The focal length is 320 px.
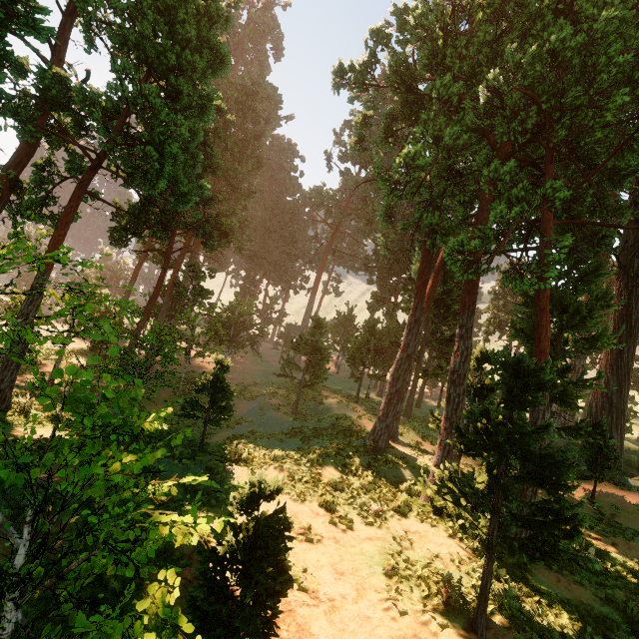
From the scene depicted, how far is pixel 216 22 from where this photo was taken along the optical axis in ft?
53.3

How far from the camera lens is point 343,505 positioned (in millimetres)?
10938

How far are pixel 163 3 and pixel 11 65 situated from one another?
8.58 m

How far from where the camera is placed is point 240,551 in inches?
187

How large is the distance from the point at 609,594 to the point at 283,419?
17.9 meters

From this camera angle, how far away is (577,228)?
635 inches

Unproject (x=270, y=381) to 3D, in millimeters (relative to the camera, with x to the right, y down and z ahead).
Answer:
(-5815, 7343, 37594)

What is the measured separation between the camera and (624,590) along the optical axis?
936cm

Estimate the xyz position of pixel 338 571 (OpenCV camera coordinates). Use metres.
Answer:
(0.49, 6.36, 8.05)

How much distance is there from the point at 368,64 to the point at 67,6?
52.4 feet

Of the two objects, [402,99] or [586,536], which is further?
[402,99]

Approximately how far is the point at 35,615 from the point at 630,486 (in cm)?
2614

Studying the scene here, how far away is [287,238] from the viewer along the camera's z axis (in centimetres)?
4938

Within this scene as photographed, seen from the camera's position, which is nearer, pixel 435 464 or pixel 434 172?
pixel 435 464

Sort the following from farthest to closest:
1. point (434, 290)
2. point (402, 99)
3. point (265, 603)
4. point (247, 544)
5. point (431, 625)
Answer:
point (434, 290), point (402, 99), point (431, 625), point (265, 603), point (247, 544)

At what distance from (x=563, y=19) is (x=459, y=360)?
12.5 m

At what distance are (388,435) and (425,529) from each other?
520cm

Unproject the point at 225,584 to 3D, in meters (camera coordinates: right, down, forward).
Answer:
(-1.53, 4.31, 5.19)

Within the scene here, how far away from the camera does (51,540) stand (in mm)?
7285

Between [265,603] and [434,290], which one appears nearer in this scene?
[265,603]

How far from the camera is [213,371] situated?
1152 cm

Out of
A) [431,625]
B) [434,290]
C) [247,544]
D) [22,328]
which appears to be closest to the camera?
[247,544]

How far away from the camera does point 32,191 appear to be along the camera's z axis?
47.1 feet
